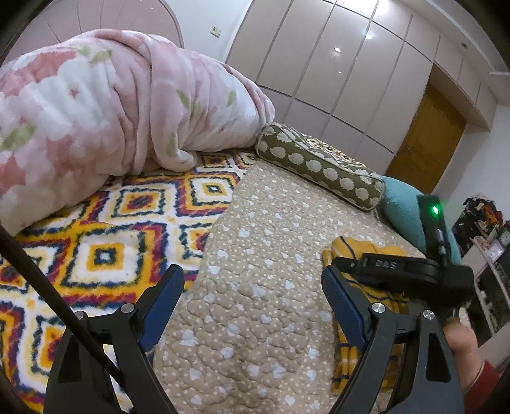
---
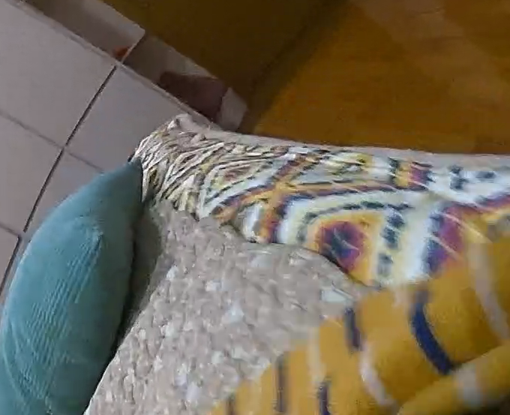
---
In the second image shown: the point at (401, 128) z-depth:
124.9 centimeters
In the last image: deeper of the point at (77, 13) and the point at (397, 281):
The point at (77, 13)
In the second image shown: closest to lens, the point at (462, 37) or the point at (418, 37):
The point at (462, 37)
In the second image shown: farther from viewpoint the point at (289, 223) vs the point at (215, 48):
The point at (215, 48)
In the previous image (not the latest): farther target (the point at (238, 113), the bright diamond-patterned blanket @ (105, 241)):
The point at (238, 113)
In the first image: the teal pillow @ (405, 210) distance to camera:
42.8 centimeters
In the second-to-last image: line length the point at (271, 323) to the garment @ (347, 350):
9.8 centimeters
